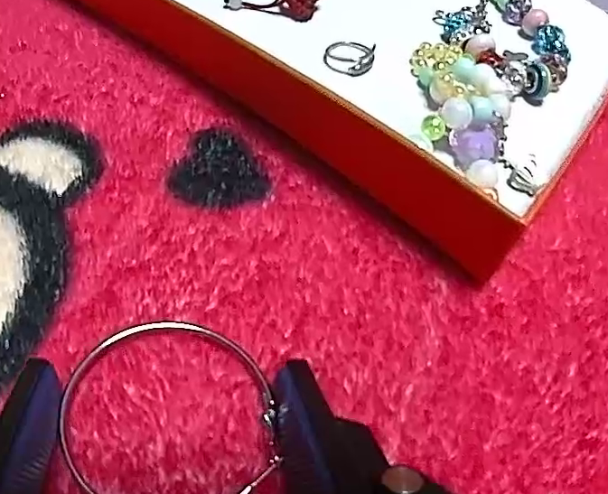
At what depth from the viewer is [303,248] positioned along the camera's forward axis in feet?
0.50

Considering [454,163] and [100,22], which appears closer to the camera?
[454,163]

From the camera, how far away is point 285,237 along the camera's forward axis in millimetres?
154

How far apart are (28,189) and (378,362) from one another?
114 millimetres

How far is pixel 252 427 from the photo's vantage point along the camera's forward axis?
12.2 cm

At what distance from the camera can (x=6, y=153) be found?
6.38 inches

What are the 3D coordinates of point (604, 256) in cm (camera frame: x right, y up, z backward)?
(9.7, -0.3, -15.8)

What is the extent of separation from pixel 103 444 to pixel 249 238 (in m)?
0.07

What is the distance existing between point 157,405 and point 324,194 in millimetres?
78

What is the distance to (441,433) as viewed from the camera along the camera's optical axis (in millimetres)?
127

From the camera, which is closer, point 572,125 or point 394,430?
point 394,430

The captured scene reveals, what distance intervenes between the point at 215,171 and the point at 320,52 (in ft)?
0.21

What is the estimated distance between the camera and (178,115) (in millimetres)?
175

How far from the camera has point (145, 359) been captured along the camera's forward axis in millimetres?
128

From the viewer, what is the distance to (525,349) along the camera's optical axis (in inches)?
5.49

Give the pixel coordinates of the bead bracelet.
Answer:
(487, 79)

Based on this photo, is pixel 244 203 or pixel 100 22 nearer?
pixel 244 203

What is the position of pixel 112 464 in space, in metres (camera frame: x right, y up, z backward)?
(-0.041, -0.050, -0.113)
